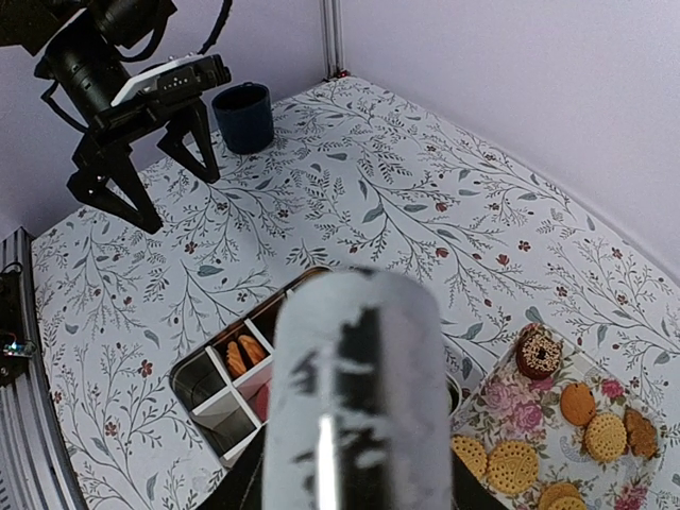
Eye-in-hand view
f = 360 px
To be level with the round tan biscuit at (x=513, y=459), the gripper must still advance 3.4 in.
Relative to my fingers, the round tan biscuit at (x=513, y=459) is on my right.
The gap from the gripper tips to the floral plate at (x=513, y=406) is around 10.5 in.
